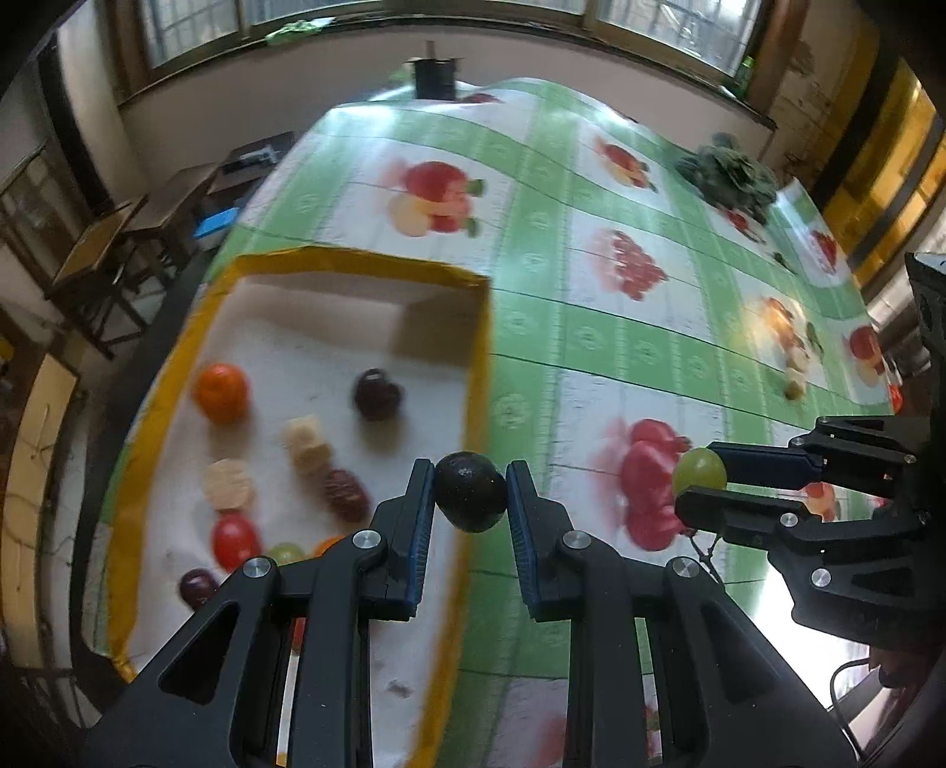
### What gripper opening do I need for the dark fruit at column 470, row 491?
Around 24mm across.

### Can you tell how far the dark fruit at column 470, row 491 is from the camera?
Around 113mm.

### Please compare the tablecloth at column 533, row 308 and the tray at column 479, row 367 and say which is nearer to the camera.
the tray

### Estimate how far the tray at column 479, row 367 lies from the tangerine at column 220, row 392 in the physical scene.
I'd say 149mm.

